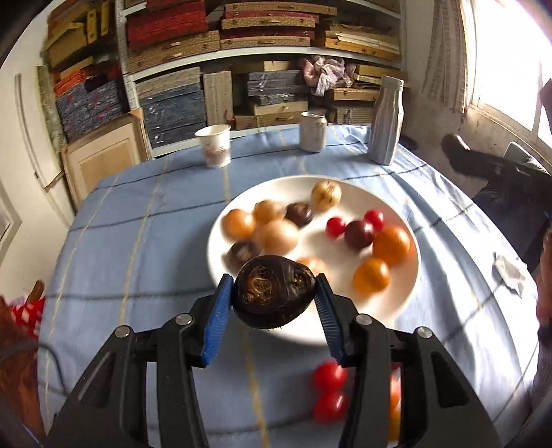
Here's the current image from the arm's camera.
Q1. To crop this photo so the dark chestnut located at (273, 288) stays in but the orange fruit located at (392, 243) is cut off, which side should I trim from, left or right?
A1. right

Q2. Would a stick that only spans the distance from the camera to the dark chestnut be long enough to touch the orange fruit located at (392, 243) from the camera?
A2. no

Q3. If the camera photo were rotated 360 degrees, which side of the dark chestnut would the orange fruit located at (392, 243) appear on: left or right?
A3. right

Q4. A robot must accept the correct claim about distance to the camera. Which does it accept: the orange fruit located at (392, 243) is nearer or the red fruit located at (328, 377) is nearer?
A4. the red fruit is nearer

